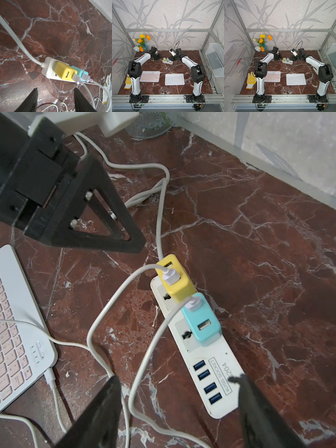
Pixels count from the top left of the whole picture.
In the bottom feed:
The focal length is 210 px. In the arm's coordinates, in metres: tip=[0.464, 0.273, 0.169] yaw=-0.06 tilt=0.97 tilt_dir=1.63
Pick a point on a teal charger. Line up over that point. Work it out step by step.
Teal charger: pixel (201, 320)
Where the gripper would land: (199, 386)
Offset right in the image ~ 0.007 m
Offset up in the image ~ 0.049 m
Image right, in the arm's axes = (cos(yaw), sin(yaw)) = (cos(-0.06), sin(-0.06)) = (0.998, -0.060)
Image up, in the arm's axes = (-sin(yaw), cos(yaw)) = (0.060, 0.998)
Move = offset right * image right + offset up * image up = 0.007 * (0.998, -0.060) + 0.049 * (0.060, 0.998) = (0.010, 0.048) m
Goal = tip + move = (0.464, 0.273) + (0.010, 0.048) = (0.474, 0.321) m
Length of the move = sqrt(0.010**2 + 0.048**2) = 0.049 m
Lined up to begin with (within 0.02 m)? 0.049 >= 0.02, so no
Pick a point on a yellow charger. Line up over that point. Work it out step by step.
Yellow charger: pixel (177, 280)
Where the gripper would land: (199, 386)
Offset right in the image ~ -0.015 m
Offset up in the image ~ 0.086 m
Image right, in the arm's axes = (cos(yaw), sin(yaw)) = (cos(-0.06), sin(-0.06)) = (0.998, -0.060)
Image up, in the arm's axes = (-sin(yaw), cos(yaw)) = (0.060, 0.998)
Move = offset right * image right + offset up * image up = -0.015 * (0.998, -0.060) + 0.086 * (0.060, 0.998) = (-0.010, 0.087) m
Goal = tip + move = (0.464, 0.273) + (-0.010, 0.087) = (0.454, 0.360) m
Length of the move = sqrt((-0.010)**2 + 0.087**2) = 0.088 m
Lined up to begin with (within 0.02 m)? 0.088 >= 0.02, so no
